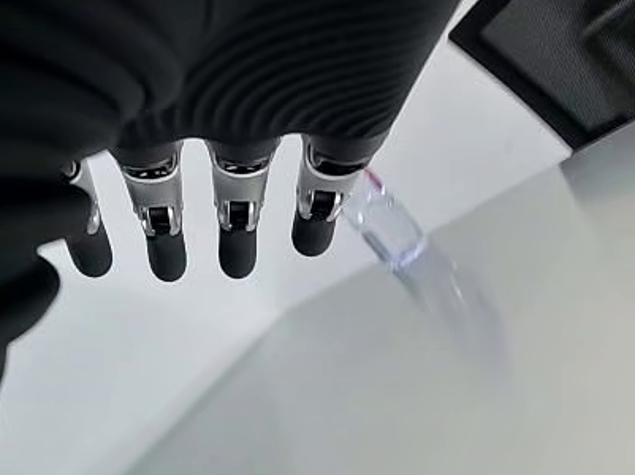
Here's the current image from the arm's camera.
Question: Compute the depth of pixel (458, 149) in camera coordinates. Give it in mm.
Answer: 694 millimetres or so.

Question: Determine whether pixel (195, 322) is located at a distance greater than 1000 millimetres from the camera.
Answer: No

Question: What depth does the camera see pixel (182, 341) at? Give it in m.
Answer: I'd estimate 0.719 metres.

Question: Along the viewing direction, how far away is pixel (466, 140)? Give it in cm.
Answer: 70.0 centimetres or so.

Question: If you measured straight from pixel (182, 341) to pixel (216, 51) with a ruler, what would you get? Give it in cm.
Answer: Straight line: 69.5 centimetres.

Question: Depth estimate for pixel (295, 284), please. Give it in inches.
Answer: Maybe 31.4 inches.

